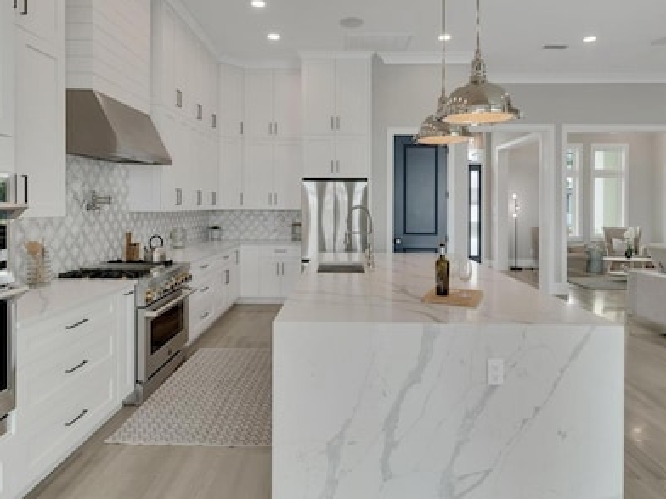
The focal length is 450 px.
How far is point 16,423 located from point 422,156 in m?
4.74

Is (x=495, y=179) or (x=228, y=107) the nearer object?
(x=228, y=107)

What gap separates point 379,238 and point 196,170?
92.7 inches

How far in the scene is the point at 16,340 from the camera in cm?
199

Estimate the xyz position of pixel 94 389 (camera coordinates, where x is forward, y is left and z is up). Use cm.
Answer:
(269, 137, -79)

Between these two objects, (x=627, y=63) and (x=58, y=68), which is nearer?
(x=58, y=68)

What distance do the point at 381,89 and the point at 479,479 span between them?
4726 mm

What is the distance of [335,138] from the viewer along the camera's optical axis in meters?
5.40

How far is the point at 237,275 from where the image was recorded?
5836 mm

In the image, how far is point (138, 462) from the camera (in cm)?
252

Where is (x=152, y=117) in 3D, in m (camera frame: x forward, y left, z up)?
(3.95, 1.61, 1.19)

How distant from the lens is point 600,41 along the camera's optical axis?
4938mm

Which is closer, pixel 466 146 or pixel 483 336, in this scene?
pixel 483 336

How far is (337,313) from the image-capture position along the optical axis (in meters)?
2.02

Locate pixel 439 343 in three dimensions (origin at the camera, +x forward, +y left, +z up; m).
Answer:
(1.90, -0.44, -0.38)

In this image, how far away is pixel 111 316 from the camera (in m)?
2.82

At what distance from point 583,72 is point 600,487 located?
5.94 m

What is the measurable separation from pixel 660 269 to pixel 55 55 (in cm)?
568

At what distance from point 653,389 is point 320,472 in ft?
9.13

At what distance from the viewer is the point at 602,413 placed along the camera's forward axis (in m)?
1.92

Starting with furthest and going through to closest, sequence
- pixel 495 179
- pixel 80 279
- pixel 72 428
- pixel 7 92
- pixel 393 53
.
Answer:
pixel 495 179
pixel 393 53
pixel 80 279
pixel 72 428
pixel 7 92

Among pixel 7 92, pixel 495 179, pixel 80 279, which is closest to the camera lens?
pixel 7 92

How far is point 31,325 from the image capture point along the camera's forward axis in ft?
6.86
